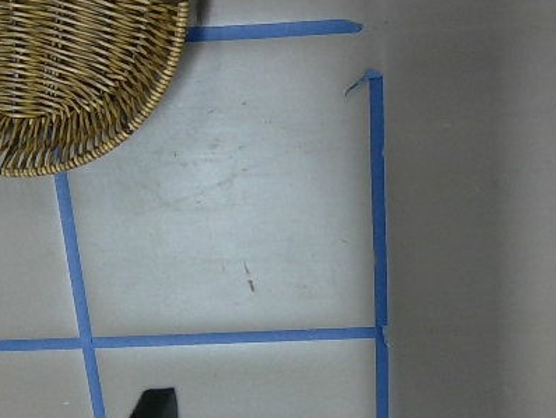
How far into the scene is the spot at <161, 190>, counting from the camera? A rough figure will do. Spell it out. Fifty centimetres.
How far into the scene is the spot at <344, 236>, counting from the camera? A rough figure will do. Spell it out. Fifty-one centimetres.
How far into the scene is the spot at <532, 262>, counting from the camera? A rough figure will do. Spell it out. Fifty centimetres.
How far into the scene is the spot at <544, 10>, counting from the camera? A rough figure will do. Spell it out. Forty-four centimetres.
How far into the scene is the spot at <247, 49>, counting from the camera? A rough figure will do. Spell it out. Forty-seven centimetres.
How far into the scene is the spot at <120, 224>, counting from the camera? A rough figure will do. Spell it out. Fifty-two centimetres.
